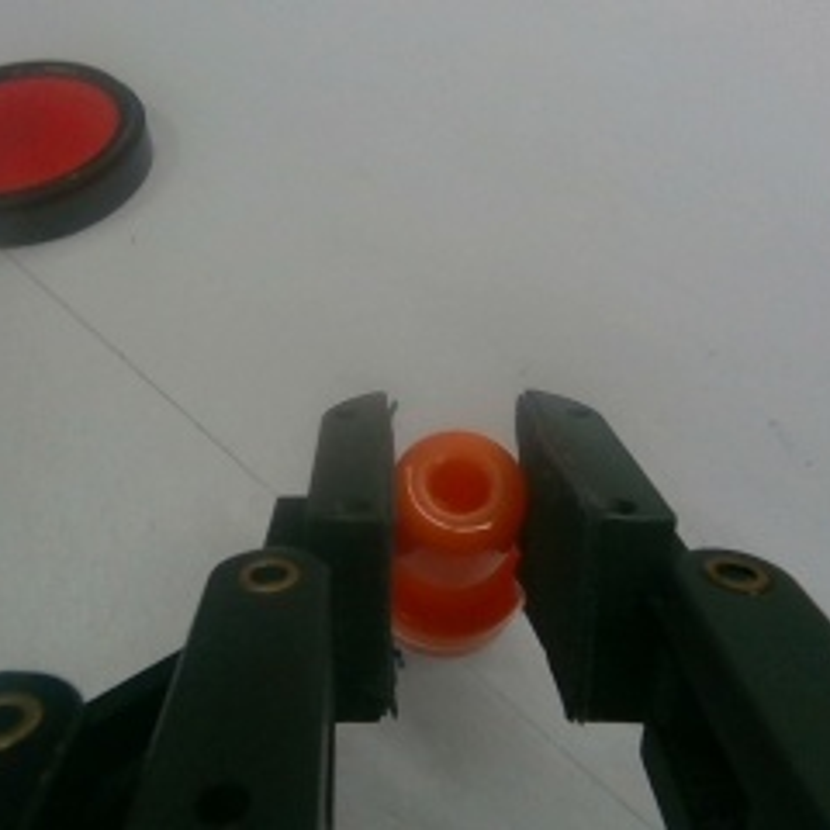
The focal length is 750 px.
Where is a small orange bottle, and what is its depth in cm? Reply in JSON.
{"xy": [458, 475], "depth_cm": 9.5}
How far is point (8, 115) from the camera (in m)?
0.214
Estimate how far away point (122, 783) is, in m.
0.061
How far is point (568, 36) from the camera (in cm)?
25.9
